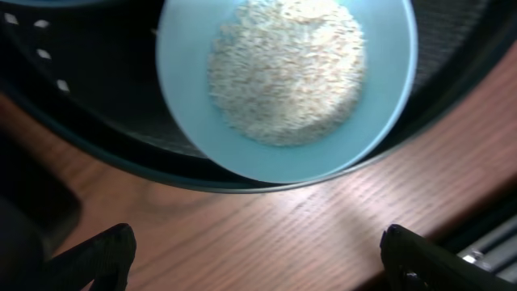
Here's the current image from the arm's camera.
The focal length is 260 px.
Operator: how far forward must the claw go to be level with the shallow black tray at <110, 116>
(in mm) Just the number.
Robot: 92
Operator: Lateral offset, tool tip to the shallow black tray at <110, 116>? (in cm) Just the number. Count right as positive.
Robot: -9.8
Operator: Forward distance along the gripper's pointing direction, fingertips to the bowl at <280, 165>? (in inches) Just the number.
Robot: 2.3
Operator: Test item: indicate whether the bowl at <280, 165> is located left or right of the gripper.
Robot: right
